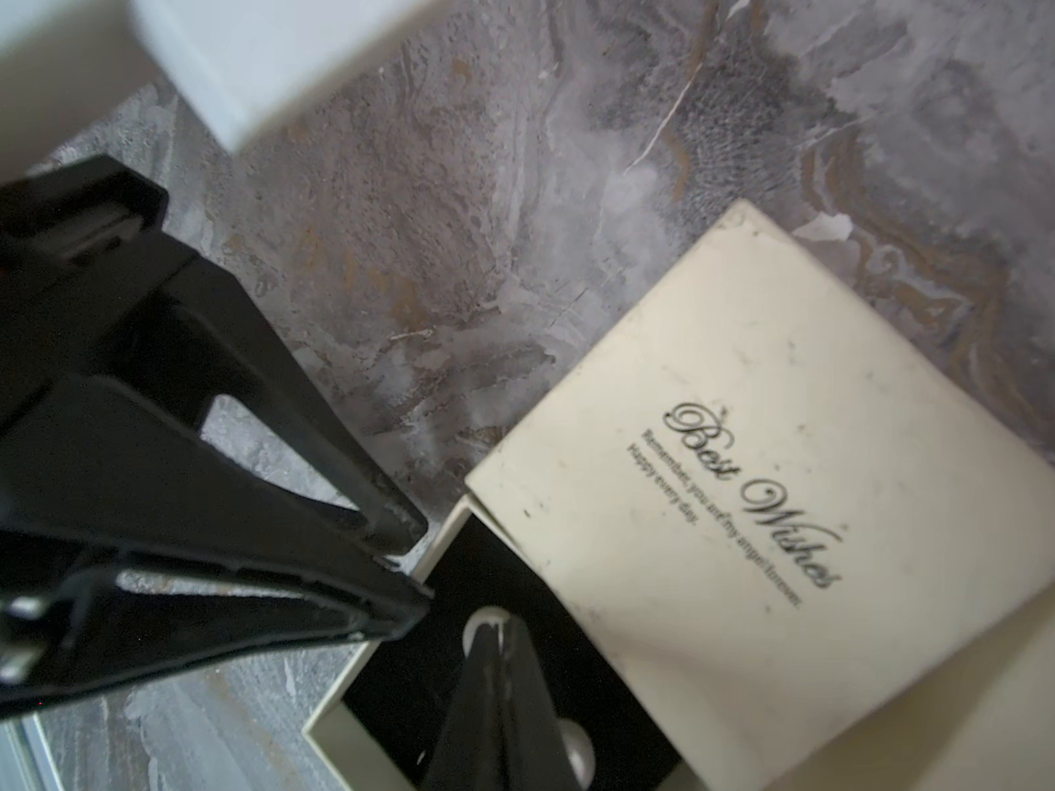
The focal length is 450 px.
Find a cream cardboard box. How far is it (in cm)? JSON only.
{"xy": [780, 517], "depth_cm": 8.4}
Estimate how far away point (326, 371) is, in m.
0.151
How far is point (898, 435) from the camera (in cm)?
8.0
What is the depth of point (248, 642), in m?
0.090
